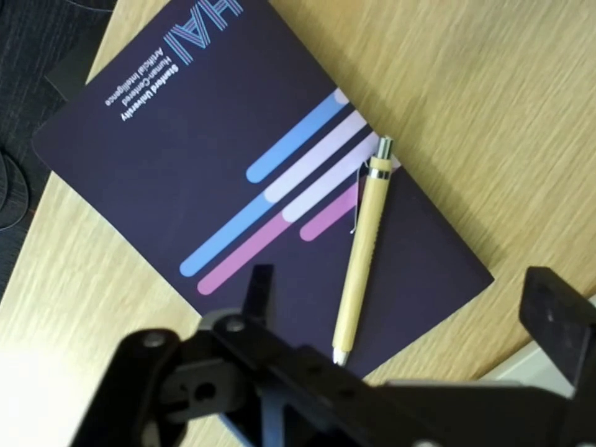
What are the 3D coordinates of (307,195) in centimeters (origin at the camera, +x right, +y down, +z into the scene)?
(0.5, -1.4, 23.7)

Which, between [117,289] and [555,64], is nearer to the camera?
[555,64]

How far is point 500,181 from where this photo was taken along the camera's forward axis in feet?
0.799

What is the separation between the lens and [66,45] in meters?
1.001

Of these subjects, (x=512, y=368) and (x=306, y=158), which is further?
(x=512, y=368)

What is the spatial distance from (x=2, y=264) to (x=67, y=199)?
1.091m

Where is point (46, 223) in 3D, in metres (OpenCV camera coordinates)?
(-0.138, 0.000, 0.257)

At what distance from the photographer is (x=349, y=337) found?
0.825 ft

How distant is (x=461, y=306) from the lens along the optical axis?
26.3cm

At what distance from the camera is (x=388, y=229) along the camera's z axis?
24.1cm

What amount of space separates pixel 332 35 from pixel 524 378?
0.223m

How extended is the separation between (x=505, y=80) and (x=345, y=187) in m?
0.099

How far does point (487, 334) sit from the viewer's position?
267 mm

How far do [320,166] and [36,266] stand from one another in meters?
0.170

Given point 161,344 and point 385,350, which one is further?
point 385,350

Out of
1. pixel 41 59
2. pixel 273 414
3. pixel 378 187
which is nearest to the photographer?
pixel 273 414

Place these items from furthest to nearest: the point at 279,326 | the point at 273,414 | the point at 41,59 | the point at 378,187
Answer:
the point at 41,59 > the point at 279,326 > the point at 378,187 > the point at 273,414

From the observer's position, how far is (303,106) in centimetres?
22.6

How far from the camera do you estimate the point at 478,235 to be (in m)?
0.252

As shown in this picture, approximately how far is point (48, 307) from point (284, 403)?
228mm

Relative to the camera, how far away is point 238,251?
246mm

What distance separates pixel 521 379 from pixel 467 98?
16.7 cm

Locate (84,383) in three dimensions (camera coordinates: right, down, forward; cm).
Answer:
(-12.9, 9.8, 28.3)
